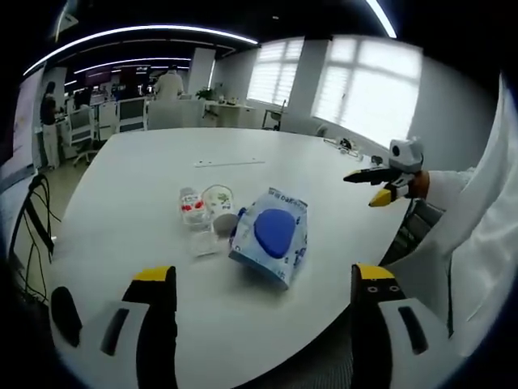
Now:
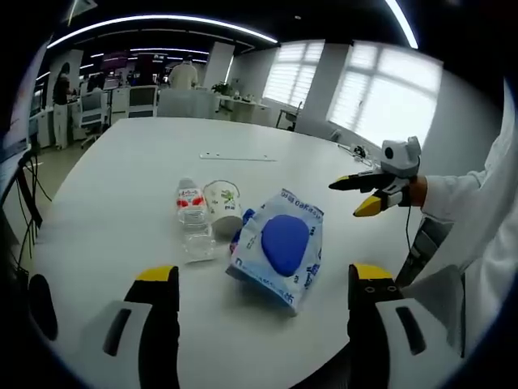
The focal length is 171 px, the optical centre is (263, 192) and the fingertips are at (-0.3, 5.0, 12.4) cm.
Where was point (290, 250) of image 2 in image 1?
[280, 237]
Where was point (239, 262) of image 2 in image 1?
[238, 248]
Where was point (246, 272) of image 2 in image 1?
[245, 255]
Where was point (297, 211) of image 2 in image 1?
[283, 204]
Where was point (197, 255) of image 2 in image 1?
[202, 249]
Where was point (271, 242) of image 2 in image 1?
[263, 232]
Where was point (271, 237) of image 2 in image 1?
[262, 227]
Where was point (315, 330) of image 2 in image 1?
[307, 301]
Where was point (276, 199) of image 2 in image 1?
[264, 197]
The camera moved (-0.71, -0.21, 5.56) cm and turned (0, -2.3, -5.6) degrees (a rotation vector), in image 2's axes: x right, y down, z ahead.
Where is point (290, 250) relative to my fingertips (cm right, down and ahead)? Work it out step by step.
Match in image 1: (280, 237)
Lens distortion: too large to triangulate
Depth by eye ~ 23.8 cm
Right of the camera ~ 4.0 cm
Down from the camera ~ 8.5 cm
From the fingertips = (right, down, depth) - fingertips = (4.0, 8.5, 23.8) - (-0.3, 5.0, 12.4) = (4.3, 3.5, 11.4) cm
Is that point where the fingertips would close? no
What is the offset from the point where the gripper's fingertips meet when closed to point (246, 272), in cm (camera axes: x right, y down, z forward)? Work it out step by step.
Match in image 1: (245, 255)
Lens distortion: too large to triangulate
Depth by eye ~ 17.1 cm
Right of the camera ~ -1.8 cm
Down from the camera ~ 8.6 cm
From the fingertips = (right, down, depth) - fingertips = (-1.8, 8.6, 17.1) - (-0.3, 5.0, 12.4) = (-1.5, 3.6, 4.7) cm
Is that point where the fingertips would close? no
